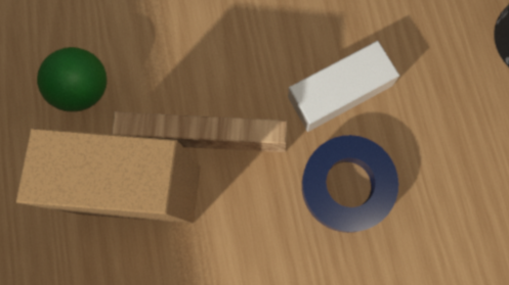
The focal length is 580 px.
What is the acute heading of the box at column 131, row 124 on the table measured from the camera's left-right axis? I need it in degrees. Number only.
3

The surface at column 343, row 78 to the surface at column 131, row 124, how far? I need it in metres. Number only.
0.14

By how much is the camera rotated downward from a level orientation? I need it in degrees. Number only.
79

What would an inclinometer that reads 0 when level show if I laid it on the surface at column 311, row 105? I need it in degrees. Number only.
0

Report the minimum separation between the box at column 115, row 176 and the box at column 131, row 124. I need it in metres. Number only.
0.01

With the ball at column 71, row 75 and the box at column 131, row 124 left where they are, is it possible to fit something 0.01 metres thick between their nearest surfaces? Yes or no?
Yes

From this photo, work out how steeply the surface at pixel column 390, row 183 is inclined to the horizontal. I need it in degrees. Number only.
0

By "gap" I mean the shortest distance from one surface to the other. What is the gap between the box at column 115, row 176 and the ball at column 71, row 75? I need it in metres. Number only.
0.03

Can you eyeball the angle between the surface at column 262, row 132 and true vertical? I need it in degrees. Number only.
90

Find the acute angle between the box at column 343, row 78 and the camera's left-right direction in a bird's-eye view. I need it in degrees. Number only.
28

